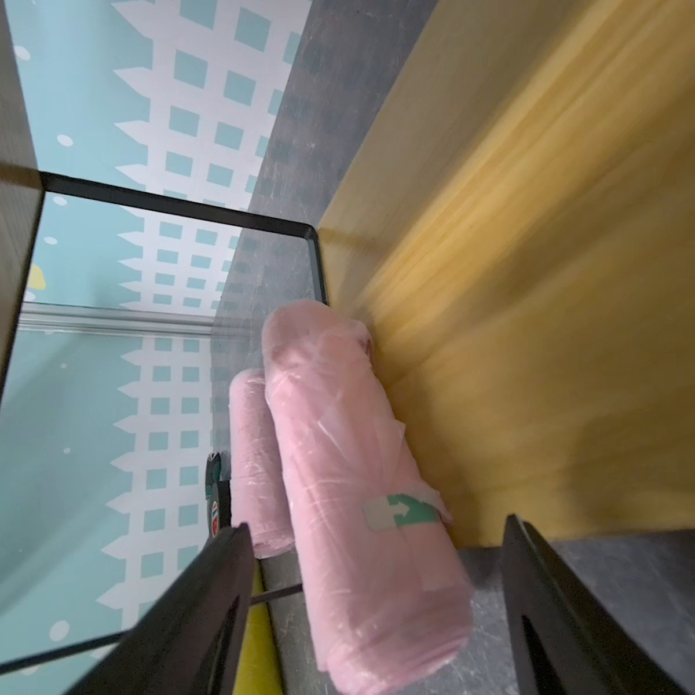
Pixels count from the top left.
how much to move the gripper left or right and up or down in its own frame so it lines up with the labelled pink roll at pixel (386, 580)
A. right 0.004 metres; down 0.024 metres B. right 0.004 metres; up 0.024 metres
A
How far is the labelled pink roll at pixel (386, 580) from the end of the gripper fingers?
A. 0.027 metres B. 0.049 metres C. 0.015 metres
A
